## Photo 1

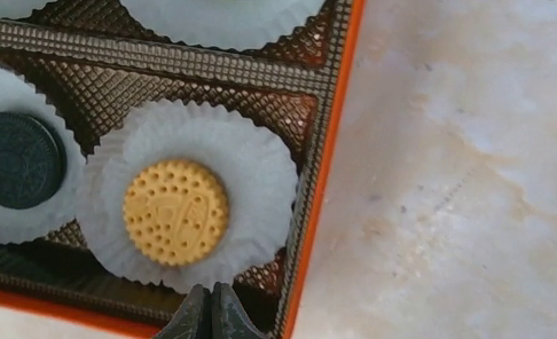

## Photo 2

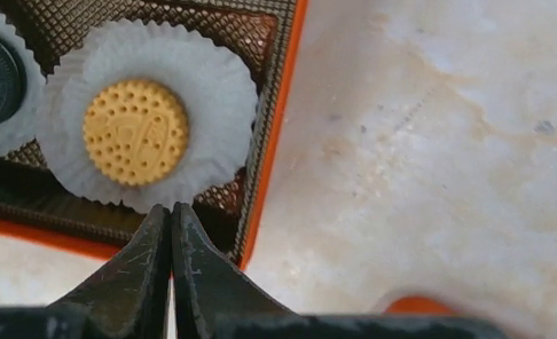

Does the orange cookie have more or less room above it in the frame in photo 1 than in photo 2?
More
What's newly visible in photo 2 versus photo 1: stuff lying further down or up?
Down
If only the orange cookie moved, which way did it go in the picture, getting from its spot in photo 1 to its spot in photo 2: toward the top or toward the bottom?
Toward the top
